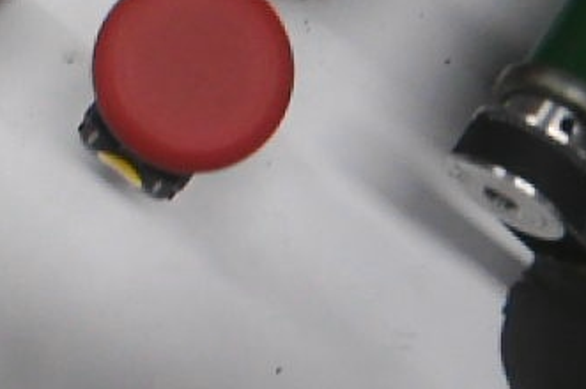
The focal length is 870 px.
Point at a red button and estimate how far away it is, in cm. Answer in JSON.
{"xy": [195, 73], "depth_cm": 16.1}
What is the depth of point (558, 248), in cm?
19.7
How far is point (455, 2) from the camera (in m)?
0.25
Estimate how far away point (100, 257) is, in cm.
22.6
